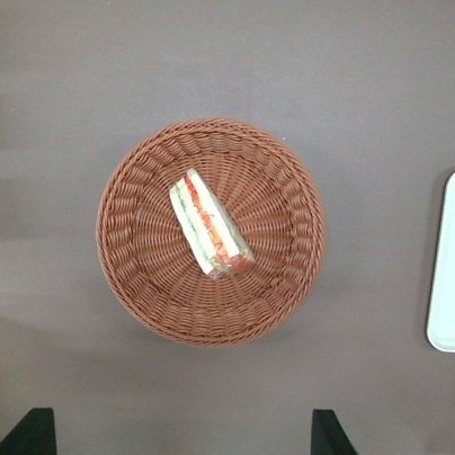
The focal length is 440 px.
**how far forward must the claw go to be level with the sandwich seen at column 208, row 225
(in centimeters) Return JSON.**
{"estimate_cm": 36}

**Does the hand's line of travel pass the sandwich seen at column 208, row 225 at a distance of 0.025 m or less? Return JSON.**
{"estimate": false}

